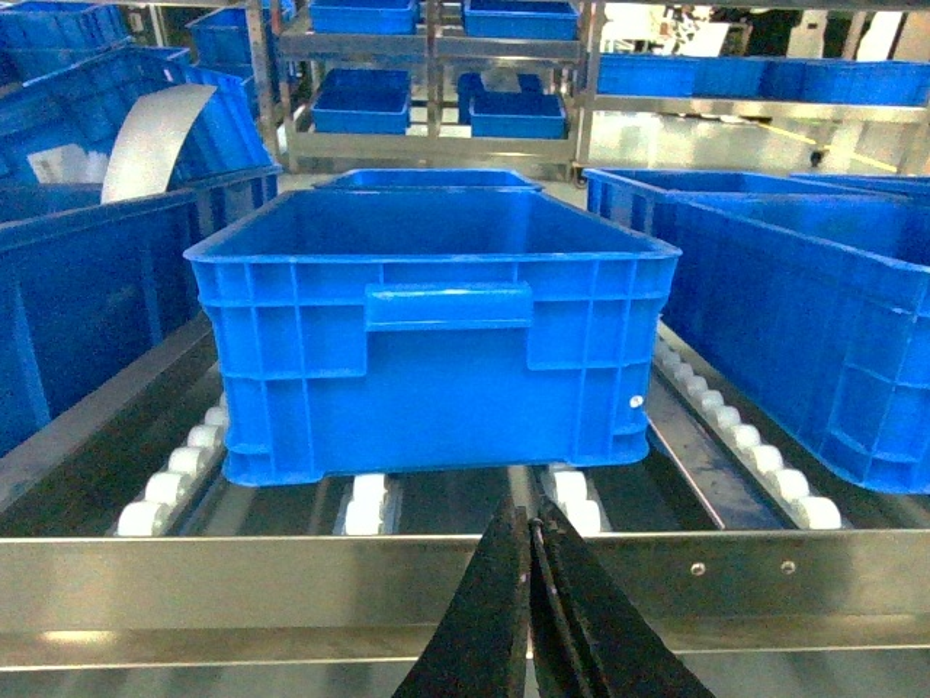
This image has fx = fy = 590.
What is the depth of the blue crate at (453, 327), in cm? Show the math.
Actual size: about 29.0 cm
Edges: (216, 342), (657, 315)
Size in pixels = sqrt((657 - 216)^2 + (342 - 315)^2) = 442 px
Depth = focal length * actual size / size in pixels = 590 * 29.0 / 442 = 38.7 cm
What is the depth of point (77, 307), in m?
0.497
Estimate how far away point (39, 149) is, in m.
0.750
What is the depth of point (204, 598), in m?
0.345
